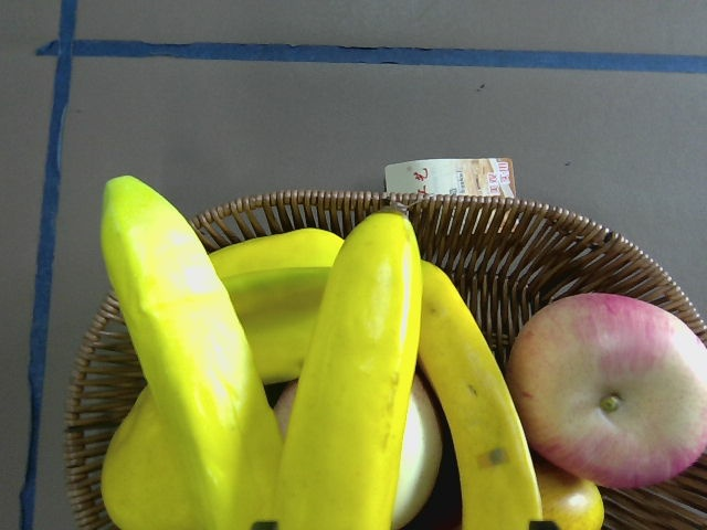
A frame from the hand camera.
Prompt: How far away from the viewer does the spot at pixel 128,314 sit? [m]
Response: 0.183 metres

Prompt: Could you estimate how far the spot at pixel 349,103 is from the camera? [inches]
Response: 11.5 inches

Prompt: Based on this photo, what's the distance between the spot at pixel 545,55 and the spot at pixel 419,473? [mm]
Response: 236 millimetres

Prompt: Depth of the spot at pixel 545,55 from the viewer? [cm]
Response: 29.1 centimetres

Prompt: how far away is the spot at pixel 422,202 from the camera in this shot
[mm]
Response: 242 millimetres

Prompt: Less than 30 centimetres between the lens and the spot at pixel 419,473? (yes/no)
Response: Yes

